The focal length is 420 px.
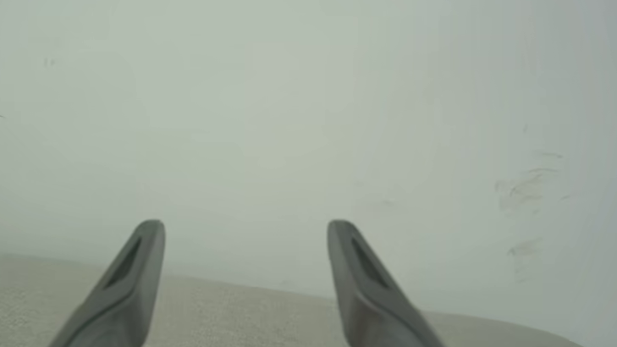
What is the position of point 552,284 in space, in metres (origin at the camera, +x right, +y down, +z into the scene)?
(0.366, 0.169, 0.672)

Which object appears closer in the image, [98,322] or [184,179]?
[98,322]

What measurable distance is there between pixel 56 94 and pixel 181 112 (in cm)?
21.3

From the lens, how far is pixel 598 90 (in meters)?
0.609

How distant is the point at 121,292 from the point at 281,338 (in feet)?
1.111

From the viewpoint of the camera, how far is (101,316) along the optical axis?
69 mm

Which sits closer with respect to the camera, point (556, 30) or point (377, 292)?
point (377, 292)

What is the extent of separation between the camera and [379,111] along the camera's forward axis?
0.621 m

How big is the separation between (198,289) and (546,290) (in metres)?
0.533

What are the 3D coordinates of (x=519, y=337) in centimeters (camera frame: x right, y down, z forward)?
(22.5, 17.7, 46.9)

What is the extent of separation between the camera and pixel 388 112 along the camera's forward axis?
0.621 m

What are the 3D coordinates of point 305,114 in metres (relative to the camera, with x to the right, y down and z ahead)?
(-0.006, -0.087, 0.623)

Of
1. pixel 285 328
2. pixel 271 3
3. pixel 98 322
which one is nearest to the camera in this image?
pixel 98 322

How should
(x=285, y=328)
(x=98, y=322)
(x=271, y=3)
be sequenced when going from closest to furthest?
1. (x=98, y=322)
2. (x=285, y=328)
3. (x=271, y=3)

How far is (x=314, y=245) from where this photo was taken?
2.186 feet

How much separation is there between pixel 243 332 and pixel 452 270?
0.400 metres

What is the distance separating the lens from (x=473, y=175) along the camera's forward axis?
638 millimetres

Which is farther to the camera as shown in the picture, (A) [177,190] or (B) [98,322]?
(A) [177,190]

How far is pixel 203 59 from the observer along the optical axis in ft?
2.001

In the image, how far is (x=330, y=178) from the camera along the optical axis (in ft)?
2.109

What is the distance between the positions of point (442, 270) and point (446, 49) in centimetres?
32.4

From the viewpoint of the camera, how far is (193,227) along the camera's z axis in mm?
665

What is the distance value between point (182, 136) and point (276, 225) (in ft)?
0.671
